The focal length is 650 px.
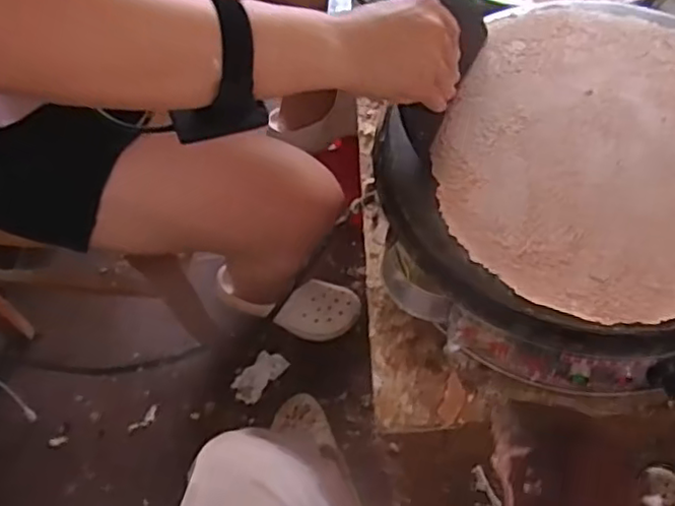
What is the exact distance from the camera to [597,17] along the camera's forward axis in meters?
0.63

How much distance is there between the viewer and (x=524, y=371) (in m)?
0.55

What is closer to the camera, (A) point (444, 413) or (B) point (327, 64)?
(B) point (327, 64)

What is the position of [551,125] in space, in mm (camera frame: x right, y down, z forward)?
(183, -108, 547)

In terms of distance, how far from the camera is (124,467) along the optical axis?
1.08 meters

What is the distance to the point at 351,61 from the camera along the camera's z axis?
48.7cm

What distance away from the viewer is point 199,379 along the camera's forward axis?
111.0cm

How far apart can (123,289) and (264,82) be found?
0.63 m

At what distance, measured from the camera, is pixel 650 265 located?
468 mm

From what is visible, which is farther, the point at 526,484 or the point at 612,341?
the point at 612,341

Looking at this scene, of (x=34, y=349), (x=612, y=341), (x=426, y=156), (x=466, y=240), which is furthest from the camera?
(x=34, y=349)

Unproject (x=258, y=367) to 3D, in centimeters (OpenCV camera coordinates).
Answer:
(-13.2, 19.6, 112.2)

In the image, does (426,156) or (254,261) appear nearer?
(426,156)

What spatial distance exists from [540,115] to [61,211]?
0.51 metres

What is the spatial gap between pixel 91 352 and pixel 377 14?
1.00 meters

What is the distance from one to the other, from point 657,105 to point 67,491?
3.418ft

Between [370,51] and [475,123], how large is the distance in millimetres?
127

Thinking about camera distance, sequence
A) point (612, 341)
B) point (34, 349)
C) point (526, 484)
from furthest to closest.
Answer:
point (34, 349) > point (612, 341) > point (526, 484)

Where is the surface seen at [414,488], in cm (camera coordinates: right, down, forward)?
(11.5, 34.8, 94.0)

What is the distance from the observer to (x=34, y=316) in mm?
1216

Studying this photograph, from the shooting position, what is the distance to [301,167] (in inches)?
28.22

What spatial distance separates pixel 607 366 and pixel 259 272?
414 mm

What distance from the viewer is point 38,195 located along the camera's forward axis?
0.73 meters
